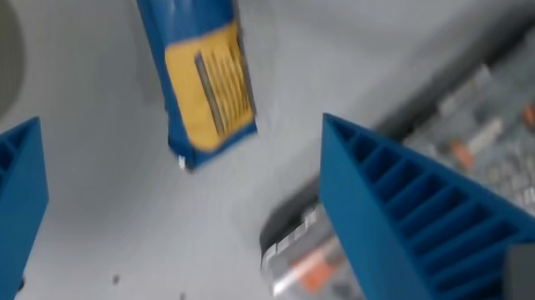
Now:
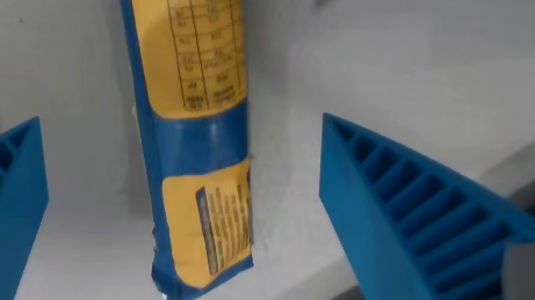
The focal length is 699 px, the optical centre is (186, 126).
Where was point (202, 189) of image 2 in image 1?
[199, 53]
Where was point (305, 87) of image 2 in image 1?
out of view
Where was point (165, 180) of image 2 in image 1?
[166, 50]
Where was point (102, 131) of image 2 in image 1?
[110, 25]
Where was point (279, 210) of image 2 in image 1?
[274, 79]
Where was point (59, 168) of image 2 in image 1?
[78, 64]
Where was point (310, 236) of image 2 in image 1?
[306, 101]
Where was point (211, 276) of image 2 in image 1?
[219, 137]
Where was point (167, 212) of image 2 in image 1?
[172, 80]
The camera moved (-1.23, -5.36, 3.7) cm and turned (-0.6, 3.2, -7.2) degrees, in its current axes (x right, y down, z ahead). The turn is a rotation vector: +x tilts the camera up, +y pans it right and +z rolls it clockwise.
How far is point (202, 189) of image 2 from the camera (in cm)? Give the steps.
Same point in image 1: (199, 53)
Lens distortion: small
Corrected for the turn = (199, 53) rotated by (0.6, -3.2, 7.2) degrees = (170, 45)
Disparity in y = 45 − 189 = -144 px
Pixels from centre = 45 − 126 = -81 px
Depth = (focal length × move down − pixels from centre × move ahead) / disparity = (699 × (-5.36) − (-81) × 3.7) / (-144) = (-3746.64 − (-299.7)) / (-144) = -3446.94 / (-144) = 23.9 cm
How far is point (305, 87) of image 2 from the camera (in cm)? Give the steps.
Same point in image 1: out of view, so can't triangulate
Estimated depth ≈ 25.6 cm
